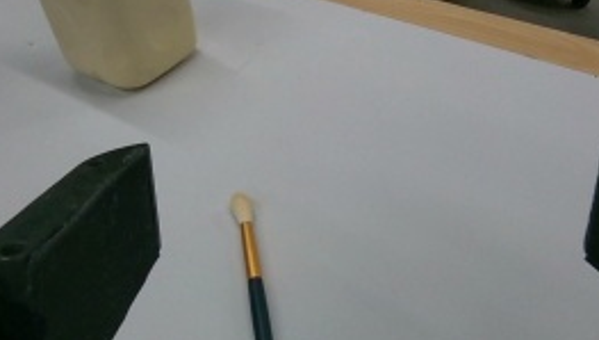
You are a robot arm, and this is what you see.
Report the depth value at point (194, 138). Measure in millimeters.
The distance between the camera and point (194, 138) comes out to 323 mm.
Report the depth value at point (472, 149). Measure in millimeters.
The distance between the camera and point (472, 149) comes out to 302 mm.
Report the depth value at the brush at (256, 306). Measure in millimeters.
The distance between the camera and the brush at (256, 306) comes out to 229 mm.
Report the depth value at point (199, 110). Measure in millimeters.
The distance between the camera and point (199, 110) comes out to 344 mm.
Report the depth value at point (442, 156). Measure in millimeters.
The distance between the camera and point (442, 156) comes out to 299 mm.
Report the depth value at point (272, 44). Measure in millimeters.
The distance between the camera and point (272, 44) comes out to 404 mm.
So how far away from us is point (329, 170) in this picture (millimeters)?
The distance between the camera and point (329, 170) comes out to 296 mm.
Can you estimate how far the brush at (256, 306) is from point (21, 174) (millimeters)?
Point (21, 174) and the brush at (256, 306) are 177 mm apart.
